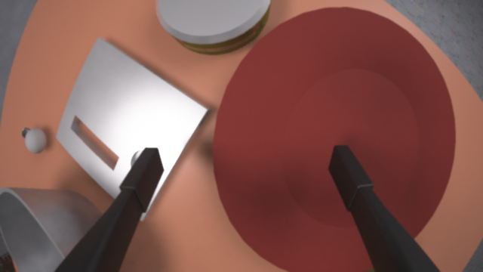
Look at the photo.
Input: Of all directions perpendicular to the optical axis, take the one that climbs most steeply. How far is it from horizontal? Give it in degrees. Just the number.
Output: 6
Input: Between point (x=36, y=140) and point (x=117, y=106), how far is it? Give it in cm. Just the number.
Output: 12.7
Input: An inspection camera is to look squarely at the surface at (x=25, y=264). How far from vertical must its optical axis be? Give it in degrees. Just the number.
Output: 75
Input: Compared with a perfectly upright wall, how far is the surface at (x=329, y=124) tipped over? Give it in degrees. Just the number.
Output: 90
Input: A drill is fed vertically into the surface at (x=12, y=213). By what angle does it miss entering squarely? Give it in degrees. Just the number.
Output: 74
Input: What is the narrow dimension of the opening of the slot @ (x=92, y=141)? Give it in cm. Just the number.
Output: 1.6
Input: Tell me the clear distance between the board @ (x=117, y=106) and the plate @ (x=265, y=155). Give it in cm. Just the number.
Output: 0.9
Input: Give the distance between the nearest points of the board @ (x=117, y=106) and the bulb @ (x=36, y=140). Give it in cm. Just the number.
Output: 2.8
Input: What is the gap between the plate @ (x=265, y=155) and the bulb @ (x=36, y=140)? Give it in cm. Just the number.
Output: 20.6
